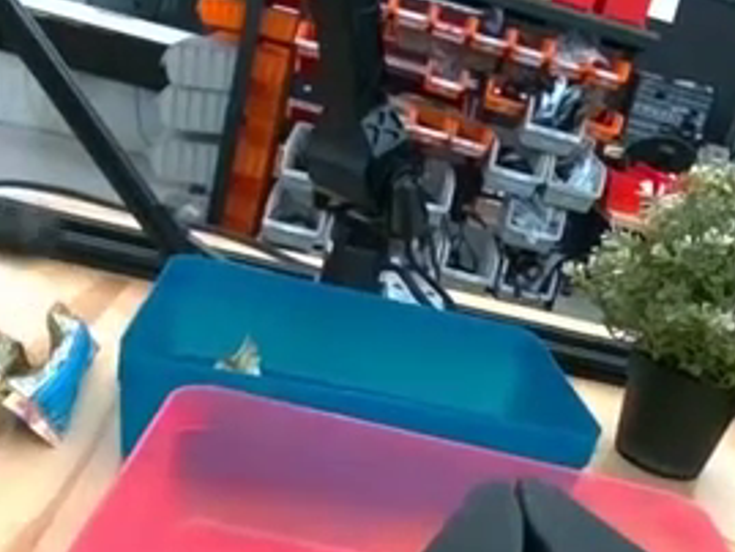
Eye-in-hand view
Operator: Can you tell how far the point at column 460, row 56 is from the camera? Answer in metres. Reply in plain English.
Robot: The point at column 460, row 56 lies at roughly 2.233 m from the camera.
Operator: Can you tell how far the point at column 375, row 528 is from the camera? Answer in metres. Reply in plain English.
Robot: The point at column 375, row 528 lies at roughly 0.417 m from the camera.
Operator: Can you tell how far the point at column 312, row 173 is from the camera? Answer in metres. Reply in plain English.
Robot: The point at column 312, row 173 lies at roughly 0.715 m from the camera.
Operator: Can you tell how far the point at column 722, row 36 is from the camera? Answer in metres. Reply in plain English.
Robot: The point at column 722, row 36 lies at roughly 3.803 m from the camera.
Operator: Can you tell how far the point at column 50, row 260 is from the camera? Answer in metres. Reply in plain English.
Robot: The point at column 50, row 260 lies at roughly 0.726 m from the camera.
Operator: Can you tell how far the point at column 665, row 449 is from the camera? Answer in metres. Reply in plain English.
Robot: The point at column 665, row 449 lies at roughly 0.591 m from the camera.
